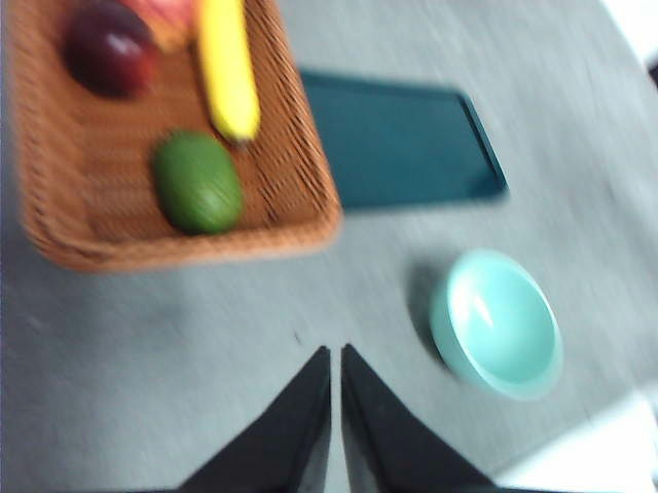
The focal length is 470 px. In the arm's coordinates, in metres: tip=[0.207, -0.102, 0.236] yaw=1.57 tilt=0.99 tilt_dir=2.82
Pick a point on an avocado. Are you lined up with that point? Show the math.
Avocado: at (199, 182)
Going straight down, the gripper lands at: (188, 464)
Gap right in the picture: about -0.032 m (measured parallel to the ground, though from here the point appears right of the landing spot)
Gap up in the picture: about 0.156 m
Picture right, in the arm's axes = (cos(yaw), sin(yaw)) = (cos(1.57), sin(1.57)) = (0.001, 1.000)
Picture up, in the arm's axes = (-sin(yaw), cos(yaw)) = (-1.000, 0.001)
Move = gap right * picture right + gap up * picture up = -0.032 * (0.001, 1.000) + 0.156 * (-1.000, 0.001) = (-0.156, -0.032) m
Goal = tip + move = (0.207, -0.102) + (-0.156, -0.032) = (0.051, -0.134) m
Distance to move = sqrt((-0.156)^2 + (-0.032)^2) = 0.159 m
Lined up (within 0.02 m)? 0.159 >= 0.02, so no
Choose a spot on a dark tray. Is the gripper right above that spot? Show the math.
Dark tray: at (402, 139)
Going straight down, the gripper lands at: (188, 464)
Gap right in the picture: about 0.172 m
Gap up in the picture: about 0.330 m
Picture right, in the arm's axes = (cos(yaw), sin(yaw)) = (cos(1.57), sin(1.57)) = (0.001, 1.000)
Picture up, in the arm's axes = (-sin(yaw), cos(yaw)) = (-1.000, 0.001)
Move = gap right * picture right + gap up * picture up = 0.172 * (0.001, 1.000) + 0.330 * (-1.000, 0.001) = (-0.330, 0.172) m
Goal = tip + move = (0.207, -0.102) + (-0.330, 0.172) = (-0.123, 0.070) m
Distance to move = sqrt((-0.330)^2 + 0.172^2) = 0.372 m
Lined up (within 0.02 m)? 0.372 >= 0.02, so no
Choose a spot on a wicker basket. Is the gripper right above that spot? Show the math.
Wicker basket: at (298, 220)
Going straight down, the gripper lands at: (188, 464)
Gap right in the picture: about 0.048 m
Gap up in the picture: about 0.169 m
Picture right, in the arm's axes = (cos(yaw), sin(yaw)) = (cos(1.57), sin(1.57)) = (0.001, 1.000)
Picture up, in the arm's axes = (-sin(yaw), cos(yaw)) = (-1.000, 0.001)
Move = gap right * picture right + gap up * picture up = 0.048 * (0.001, 1.000) + 0.169 * (-1.000, 0.001) = (-0.169, 0.048) m
Goal = tip + move = (0.207, -0.102) + (-0.169, 0.048) = (0.038, -0.054) m
Distance to move = sqrt((-0.169)^2 + 0.048^2) = 0.176 m
Lined up (within 0.02 m)? 0.176 >= 0.02, so no
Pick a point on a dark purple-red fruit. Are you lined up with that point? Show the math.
Dark purple-red fruit: at (108, 50)
Going straight down, the gripper lands at: (188, 464)
Gap right in the picture: about -0.106 m
Gap up in the picture: about 0.242 m
Picture right, in the arm's axes = (cos(yaw), sin(yaw)) = (cos(1.57), sin(1.57)) = (0.001, 1.000)
Picture up, in the arm's axes = (-sin(yaw), cos(yaw)) = (-1.000, 0.001)
Move = gap right * picture right + gap up * picture up = -0.106 * (0.001, 1.000) + 0.242 * (-1.000, 0.001) = (-0.242, -0.106) m
Goal = tip + move = (0.207, -0.102) + (-0.242, -0.106) = (-0.035, -0.208) m
Distance to move = sqrt((-0.242)^2 + (-0.106)^2) = 0.264 m
Lined up (within 0.02 m)? 0.264 >= 0.02, so no
